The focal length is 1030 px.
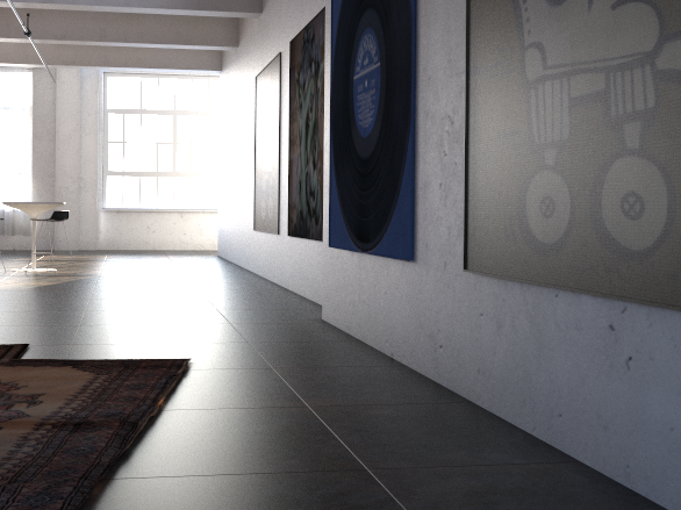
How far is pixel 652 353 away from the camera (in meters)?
3.09

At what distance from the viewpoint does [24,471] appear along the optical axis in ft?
10.6

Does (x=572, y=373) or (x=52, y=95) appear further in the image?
(x=52, y=95)

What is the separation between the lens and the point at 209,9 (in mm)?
13316

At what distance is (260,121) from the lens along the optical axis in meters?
13.5

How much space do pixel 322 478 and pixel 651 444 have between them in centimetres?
101

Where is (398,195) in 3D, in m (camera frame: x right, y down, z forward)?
(0.33, -0.34, 5.87)

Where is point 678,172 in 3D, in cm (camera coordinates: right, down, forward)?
(95, -23, 291)

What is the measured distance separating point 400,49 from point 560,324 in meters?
2.56

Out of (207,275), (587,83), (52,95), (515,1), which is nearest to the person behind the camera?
(587,83)

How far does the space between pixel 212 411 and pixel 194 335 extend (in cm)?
269

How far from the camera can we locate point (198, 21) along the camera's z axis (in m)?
16.1

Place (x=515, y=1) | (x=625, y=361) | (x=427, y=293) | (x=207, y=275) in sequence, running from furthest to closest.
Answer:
(x=207, y=275) → (x=427, y=293) → (x=515, y=1) → (x=625, y=361)

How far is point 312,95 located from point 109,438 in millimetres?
6572

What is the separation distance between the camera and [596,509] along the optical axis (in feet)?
9.87

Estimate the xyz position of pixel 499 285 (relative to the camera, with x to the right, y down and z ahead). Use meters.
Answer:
(0.66, 0.13, 4.33)

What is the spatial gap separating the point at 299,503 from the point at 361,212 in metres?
3.88

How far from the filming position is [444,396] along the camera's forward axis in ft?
15.7

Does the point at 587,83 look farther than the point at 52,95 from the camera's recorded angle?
No

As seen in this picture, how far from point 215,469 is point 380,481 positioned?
0.55m

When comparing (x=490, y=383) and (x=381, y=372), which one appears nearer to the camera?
(x=490, y=383)

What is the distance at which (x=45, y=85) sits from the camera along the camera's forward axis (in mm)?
21054

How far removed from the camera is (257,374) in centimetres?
535
